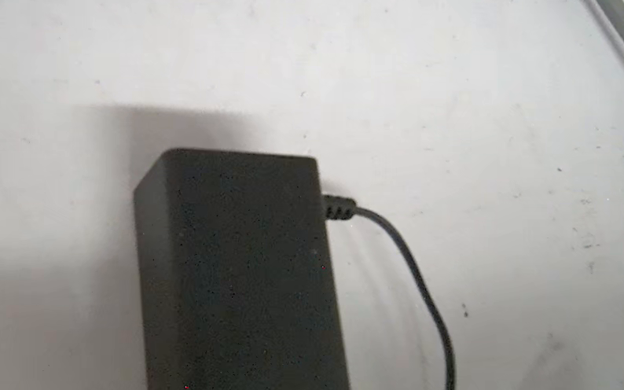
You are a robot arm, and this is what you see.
Query: From the camera, how far is the matte black adapter block at (241, 292)?
(1) 3.8 in (2) 2.2 in
Result: (1)
Query: What's the distance to the point at (408, 71) from the camera position?
(1) 4.4 in (2) 7.0 in
Result: (2)
Query: What's the z-distance of the point at (342, 234) from the camera?
(1) 2.8 in (2) 5.6 in
Result: (2)
Query: Which one's nearer, the point at (507, 149) or the point at (358, 168)?
(1) the point at (507, 149) (2) the point at (358, 168)
Result: (2)
Query: I want to know how far the point at (359, 366) is from the camera.
(1) 5.3 in (2) 3.8 in (3) 2.7 in (4) 7.5 in
Result: (1)
Query: Tell me how far it is between the matte black adapter block at (241, 292) and the point at (545, 323).
(1) 4.6 in (2) 2.4 in (3) 1.2 in
Result: (1)
Query: Find the real distance, not the image one, between the point at (507, 149) and the point at (359, 366).
(1) 2.2 in (2) 1.4 in (3) 3.6 in
Result: (3)
